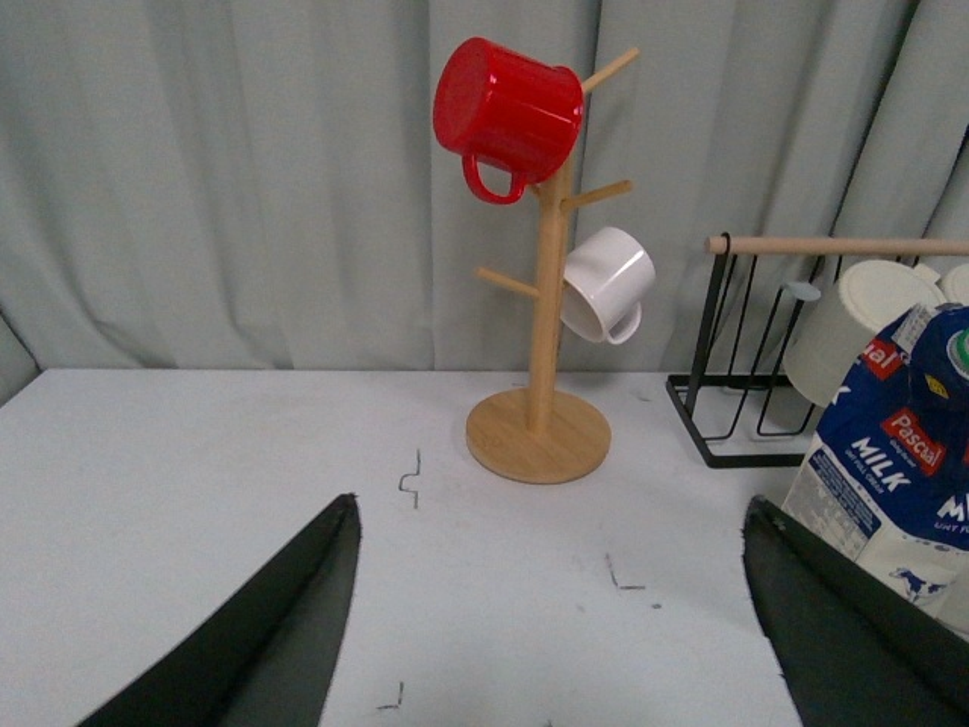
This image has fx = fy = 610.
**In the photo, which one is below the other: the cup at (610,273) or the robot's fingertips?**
The robot's fingertips.

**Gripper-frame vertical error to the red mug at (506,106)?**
Up 2.9 centimetres.

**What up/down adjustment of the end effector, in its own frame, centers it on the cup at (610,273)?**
Down 9.6 centimetres.

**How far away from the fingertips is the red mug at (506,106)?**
29.9 centimetres.

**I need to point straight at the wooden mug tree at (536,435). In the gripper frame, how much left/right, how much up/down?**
Right 3.7 centimetres and down 23.8 centimetres.

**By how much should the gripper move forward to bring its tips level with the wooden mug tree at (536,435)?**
34.8 centimetres.

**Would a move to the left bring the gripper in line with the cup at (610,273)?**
No.

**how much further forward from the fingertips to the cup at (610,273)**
36.1 centimetres.

